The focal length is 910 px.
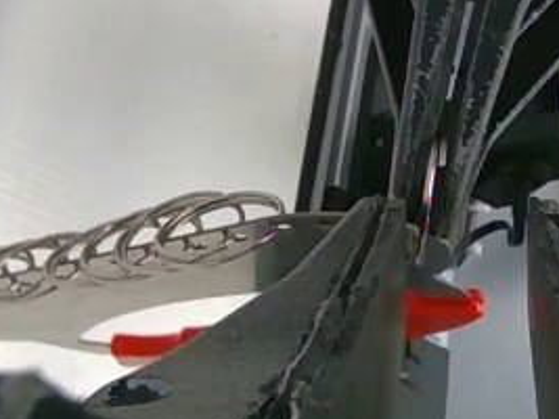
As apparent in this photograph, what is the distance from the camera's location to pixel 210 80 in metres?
0.497

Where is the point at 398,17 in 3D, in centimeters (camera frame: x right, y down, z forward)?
(2.7, -4.4, 20.4)

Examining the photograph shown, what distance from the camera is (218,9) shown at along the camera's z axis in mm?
513

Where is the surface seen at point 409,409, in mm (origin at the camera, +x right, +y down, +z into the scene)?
(80, 121, 564)

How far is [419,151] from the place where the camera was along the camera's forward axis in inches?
6.32

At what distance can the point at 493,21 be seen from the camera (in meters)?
0.158

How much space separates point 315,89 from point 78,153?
0.176 m

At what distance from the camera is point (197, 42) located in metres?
0.495

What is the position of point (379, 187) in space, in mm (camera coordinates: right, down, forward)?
(64, -14, 578)

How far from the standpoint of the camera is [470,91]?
0.159 meters

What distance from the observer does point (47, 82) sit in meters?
0.424

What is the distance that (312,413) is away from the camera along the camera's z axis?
7.0 cm

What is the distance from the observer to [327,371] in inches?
3.16

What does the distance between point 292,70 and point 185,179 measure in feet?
0.372
